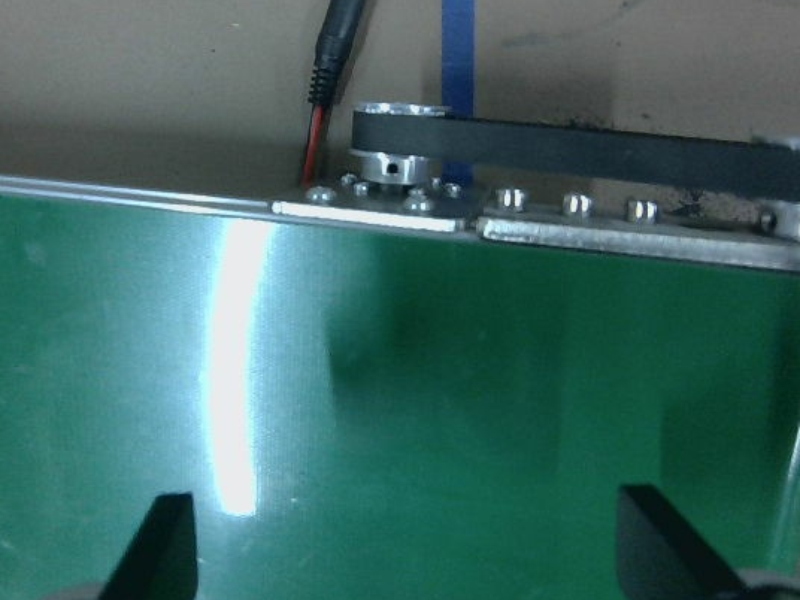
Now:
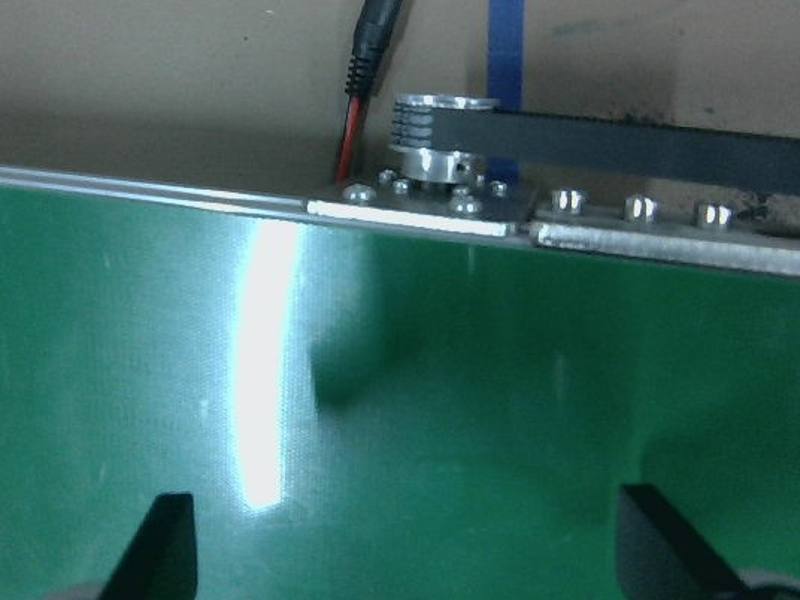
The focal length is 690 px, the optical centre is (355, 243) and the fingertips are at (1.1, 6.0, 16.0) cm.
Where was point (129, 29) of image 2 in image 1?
[99, 41]
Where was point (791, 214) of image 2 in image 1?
[721, 211]
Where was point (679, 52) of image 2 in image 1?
[617, 63]
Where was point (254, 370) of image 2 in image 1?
[229, 368]
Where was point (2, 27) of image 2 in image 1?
out of view
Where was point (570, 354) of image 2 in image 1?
[526, 343]
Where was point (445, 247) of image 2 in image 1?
[402, 242]
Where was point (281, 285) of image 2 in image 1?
[251, 282]
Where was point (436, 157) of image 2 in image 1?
[393, 161]
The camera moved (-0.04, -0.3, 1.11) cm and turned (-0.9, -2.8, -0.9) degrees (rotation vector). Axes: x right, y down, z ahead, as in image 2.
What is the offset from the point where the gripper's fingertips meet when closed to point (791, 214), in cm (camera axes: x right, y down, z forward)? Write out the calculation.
Match in image 1: (721, 211)
Lens distortion: small
Corrected for the turn = (721, 211) rotated by (0.9, 2.8, 0.9) degrees = (766, 205)
Shift in x = 766 − 791 = -25 px
Pixels from centre = 766 − 355 = 411 px
Depth = (focal length × move right − pixels from centre × move ahead) / shift = (690 × (-0.04) − 411 × 1.11) / (-25) = (-27.6 − 456.21) / (-25) = -483.81 / (-25) = 19.4 cm
Right of the camera = (x − centre x) × depth / focal length = (791 − 355) × 19.4 / 690 = 12.3 cm
Down from the camera = (y − centre y) × depth / focal length = (214 − 243) × 19.4 / 690 = -0.8 cm
From the fingertips = (right, down, depth) − fingertips = (12.3, -0.8, 19.4) − (1.1, 6.0, 16.0) = (11.2, -6.8, 3.4) cm
Would the fingertips close on that exact spot? no
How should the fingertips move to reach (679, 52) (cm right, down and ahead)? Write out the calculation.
Match in image 1: (617, 63)
Lens distortion: small, but the point shifts too little to triangulate reliably
Estimated depth ≈ 18.8 cm
Right of the camera = (x − centre x) × depth / focal length = (679 − 355) × 18.8 / 690 = 8.8 cm
Down from the camera = (y − centre y) × depth / focal length = (52 − 243) × 18.8 / 690 = -5.2 cm
From the fingertips = (right, down, depth) − fingertips = (8.8, -5.2, 18.8) − (1.1, 6.0, 16.0) = (7.7, -11.2, 2.8) cm
Would the fingertips close on that exact spot? no
